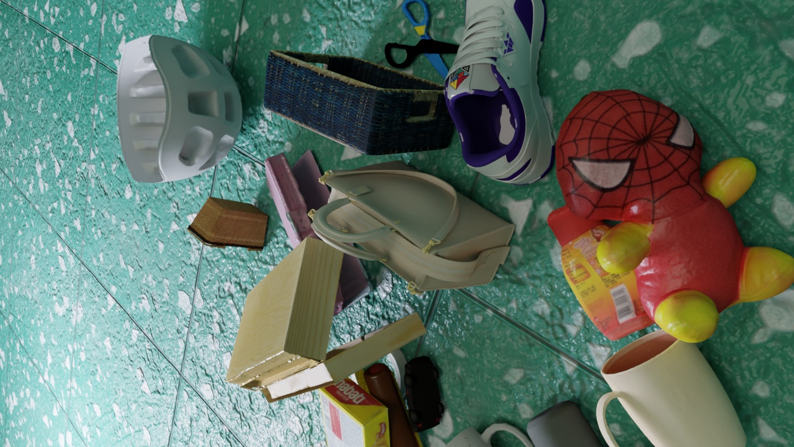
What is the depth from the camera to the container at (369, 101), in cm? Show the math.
Edges: (265, 74), (453, 134)
Actual size across the line of sight ≈ 22.8 cm
Size in the image = √((453 - 265)² + (134 - 74)²) = 197 px
Focal length ≈ 570 px
Depth = focal length · actual size / size in the image = 570 · 22.8 / 197 = 66.0 cm
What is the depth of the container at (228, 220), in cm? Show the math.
Edges: (188, 226), (265, 239)
Actual size across the line of sight ≈ 12.2 cm
Size in the image = √((265 - 188)² + (239 - 226)²) = 78 px
Depth = focal length · actual size / size in the image = 570 · 12.2 / 78 = 89.2 cm
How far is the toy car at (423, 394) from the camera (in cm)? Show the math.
Edges: (418, 357), (428, 429)
Actual size across the line of sight ≈ 9.1 cm
Size in the image = √((428 - 418)² + (429 - 357)²) = 73 px
Depth = focal length · actual size / size in the image = 570 · 9.1 / 73 = 71.1 cm
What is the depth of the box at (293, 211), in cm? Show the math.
Edges: (280, 153), (348, 306)
Actual size across the line of sight ≈ 23.9 cm
Size in the image = √((348 - 280)² + (306 - 153)²) = 167 px
Depth = focal length · actual size / size in the image = 570 · 23.9 / 167 = 81.6 cm
